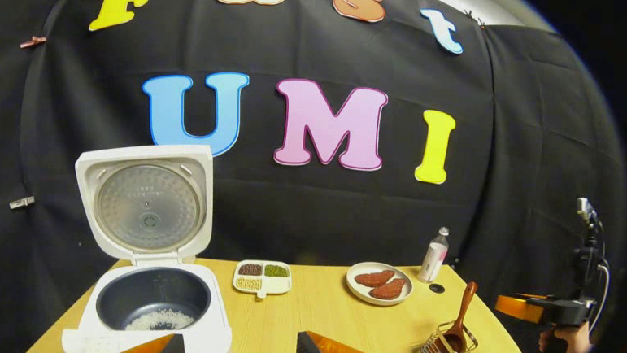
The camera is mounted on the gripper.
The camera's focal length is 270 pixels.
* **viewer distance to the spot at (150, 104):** 65 centimetres
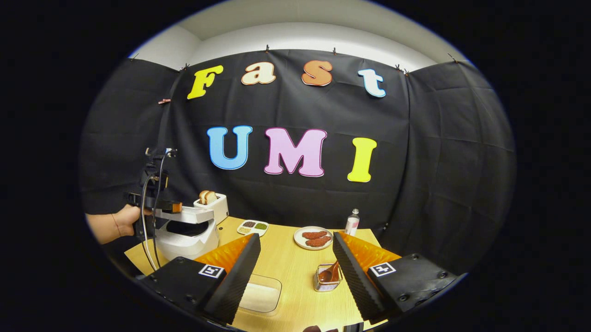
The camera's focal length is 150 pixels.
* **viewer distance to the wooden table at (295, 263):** 49 centimetres
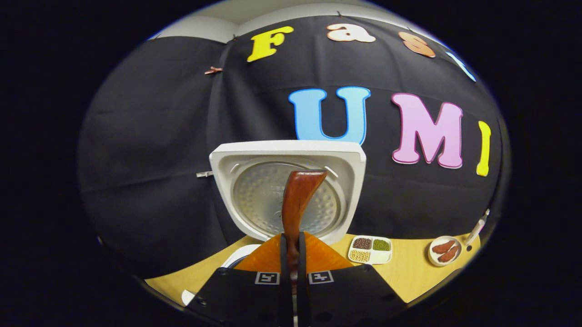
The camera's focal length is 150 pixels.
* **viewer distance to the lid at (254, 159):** 20 centimetres
